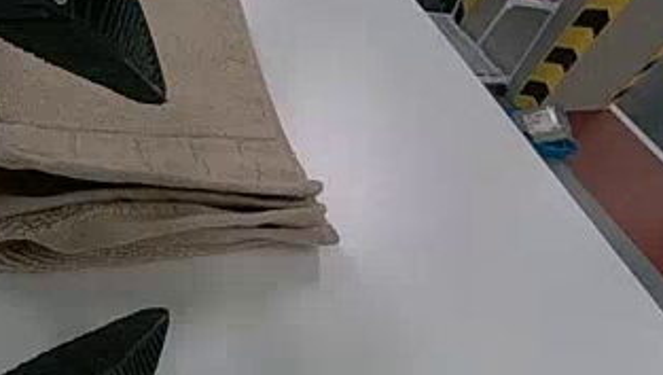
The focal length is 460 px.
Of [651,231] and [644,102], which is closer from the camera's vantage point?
[651,231]

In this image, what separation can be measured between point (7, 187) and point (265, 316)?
5.04 inches

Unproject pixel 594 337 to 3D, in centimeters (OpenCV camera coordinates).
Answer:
(17.1, 9.8, 28.9)

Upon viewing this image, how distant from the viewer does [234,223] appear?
23.4cm

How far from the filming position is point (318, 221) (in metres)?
0.253

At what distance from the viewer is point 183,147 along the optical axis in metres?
0.252

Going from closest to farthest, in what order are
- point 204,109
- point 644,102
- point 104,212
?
point 104,212 → point 204,109 → point 644,102

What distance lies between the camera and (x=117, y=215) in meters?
0.211

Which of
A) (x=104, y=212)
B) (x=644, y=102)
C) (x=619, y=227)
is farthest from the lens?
(x=644, y=102)

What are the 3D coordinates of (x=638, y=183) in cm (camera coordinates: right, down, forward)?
(154.3, -2.1, 225.5)

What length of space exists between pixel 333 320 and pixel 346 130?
0.159 metres

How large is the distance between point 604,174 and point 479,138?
214.6 centimetres

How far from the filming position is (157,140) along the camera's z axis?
24.9 cm

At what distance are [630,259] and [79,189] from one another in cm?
206.4

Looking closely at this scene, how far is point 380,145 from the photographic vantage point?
0.353m

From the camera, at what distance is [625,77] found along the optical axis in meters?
2.441

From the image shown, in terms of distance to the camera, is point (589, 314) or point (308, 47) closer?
point (589, 314)

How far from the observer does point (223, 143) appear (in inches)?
10.57

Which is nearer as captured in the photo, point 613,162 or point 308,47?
point 308,47

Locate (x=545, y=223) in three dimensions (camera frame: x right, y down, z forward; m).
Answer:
(0.167, 0.028, 0.352)

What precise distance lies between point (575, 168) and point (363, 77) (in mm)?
2051

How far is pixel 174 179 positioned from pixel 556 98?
2.464m

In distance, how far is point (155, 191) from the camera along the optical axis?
0.736ft
